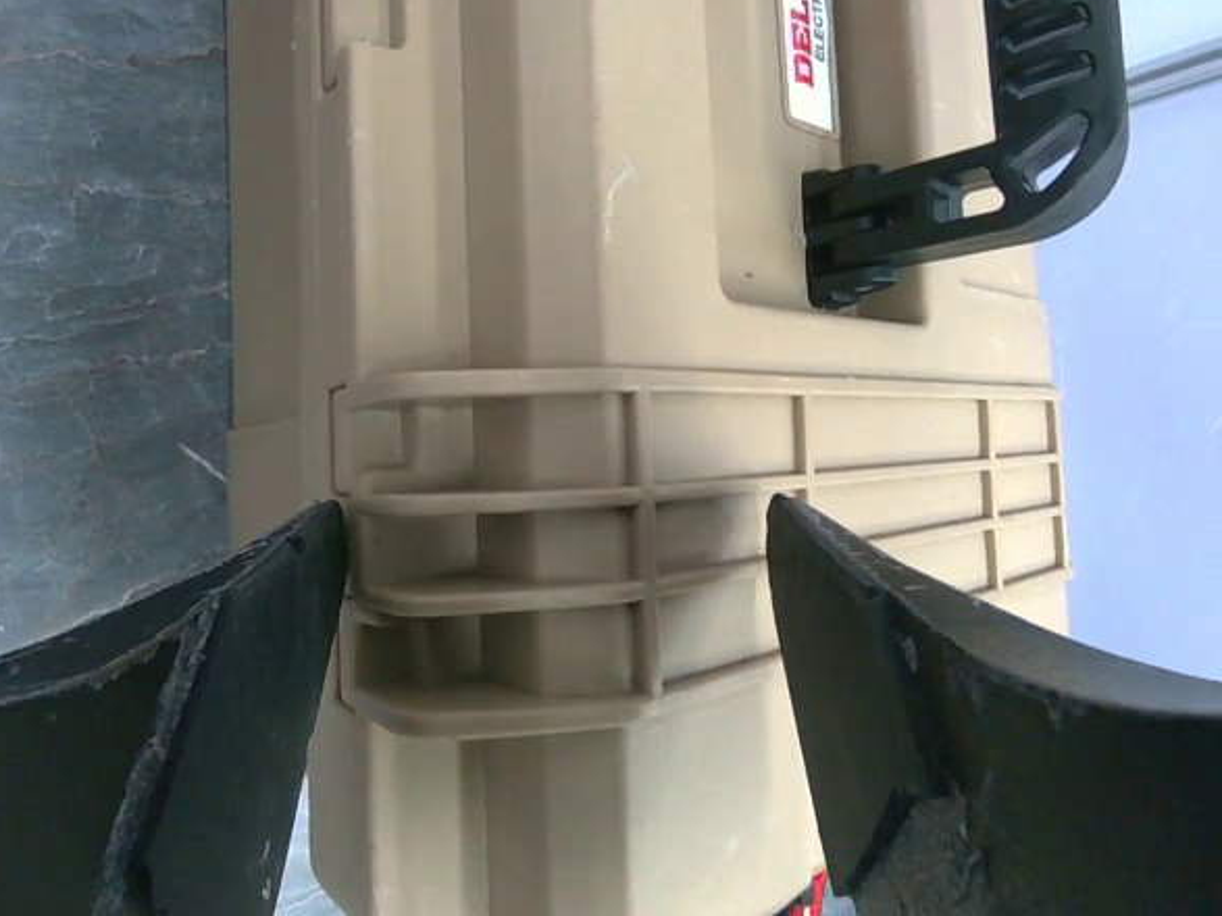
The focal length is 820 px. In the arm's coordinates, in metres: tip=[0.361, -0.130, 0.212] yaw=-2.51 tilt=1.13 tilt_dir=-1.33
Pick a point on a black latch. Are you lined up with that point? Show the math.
Black latch: at (877, 219)
Spot straight below the gripper: (557, 526)
Error right in the picture ≈ 0.083 m
Error up in the picture ≈ 0.073 m
Picture right, in the arm's axes = (cos(yaw), sin(yaw)) = (cos(-2.51), sin(-2.51)) = (-0.807, -0.590)
Picture up, in the arm's axes = (-sin(yaw), cos(yaw)) = (0.590, -0.807)
Move = error right · picture right + error up · picture up = 0.083 · (-0.807, -0.590) + 0.073 · (0.590, -0.807) = (-0.024, -0.108) m
Target = tip + move = (0.361, -0.130) + (-0.024, -0.108) = (0.337, -0.238) m
Length of the move = √((-0.024)² + (-0.108)²) = 0.111 m
Lined up (within 0.02 m)? 0.111 ≥ 0.02, so no
